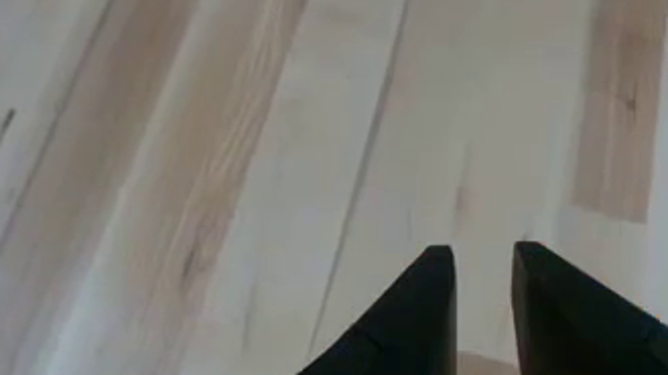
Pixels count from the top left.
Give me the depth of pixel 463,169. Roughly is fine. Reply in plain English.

Looking through the camera, pixel 463,169 is about 11 in away.

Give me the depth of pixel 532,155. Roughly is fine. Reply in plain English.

Looking through the camera, pixel 532,155 is about 12 in away.

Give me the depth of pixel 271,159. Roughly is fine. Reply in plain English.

Looking through the camera, pixel 271,159 is about 11 in away.

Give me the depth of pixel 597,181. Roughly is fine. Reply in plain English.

Looking through the camera, pixel 597,181 is about 12 in away.

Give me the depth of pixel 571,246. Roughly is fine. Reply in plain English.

Looking through the camera, pixel 571,246 is about 11 in away.

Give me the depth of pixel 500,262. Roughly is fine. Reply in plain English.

Looking through the camera, pixel 500,262 is about 11 in away.

